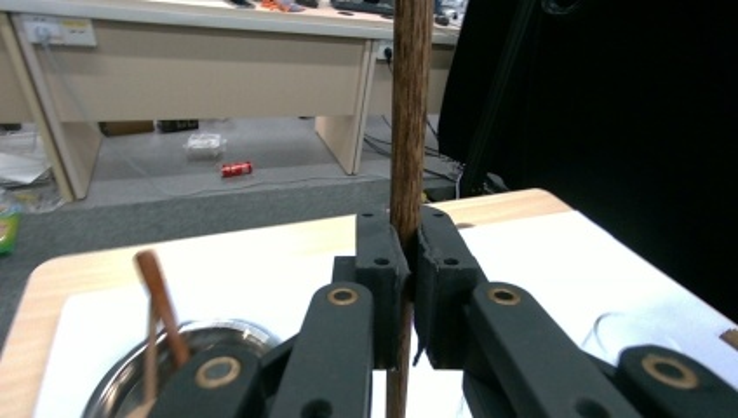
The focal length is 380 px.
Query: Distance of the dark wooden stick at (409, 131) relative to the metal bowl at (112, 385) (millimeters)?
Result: roughly 288 mm
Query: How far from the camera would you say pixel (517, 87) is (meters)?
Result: Estimated at 1.481 m.
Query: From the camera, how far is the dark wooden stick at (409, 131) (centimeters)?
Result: The dark wooden stick at (409, 131) sits about 8.9 cm away.
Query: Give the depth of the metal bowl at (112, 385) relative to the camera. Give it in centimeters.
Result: I'd say 25.8 cm.
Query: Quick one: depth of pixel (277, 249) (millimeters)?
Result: I'd say 489 mm.
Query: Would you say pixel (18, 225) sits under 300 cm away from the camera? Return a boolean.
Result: true
